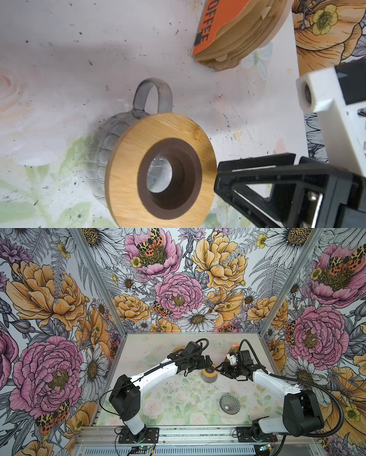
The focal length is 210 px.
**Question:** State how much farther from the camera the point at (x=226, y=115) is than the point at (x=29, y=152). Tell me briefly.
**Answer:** The point at (x=226, y=115) is farther by 0.160 m.

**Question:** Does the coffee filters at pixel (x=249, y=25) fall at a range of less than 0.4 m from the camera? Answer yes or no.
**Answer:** Yes

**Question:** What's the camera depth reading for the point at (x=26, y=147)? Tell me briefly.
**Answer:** 0.203 m or so.

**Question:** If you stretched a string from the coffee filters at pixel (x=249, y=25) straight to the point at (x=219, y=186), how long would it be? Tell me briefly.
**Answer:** Just about 0.229 m.

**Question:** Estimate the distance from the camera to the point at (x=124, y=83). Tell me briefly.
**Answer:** The camera is 0.265 m from the point at (x=124, y=83).

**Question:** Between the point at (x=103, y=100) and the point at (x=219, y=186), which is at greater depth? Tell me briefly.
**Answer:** That would be the point at (x=103, y=100).

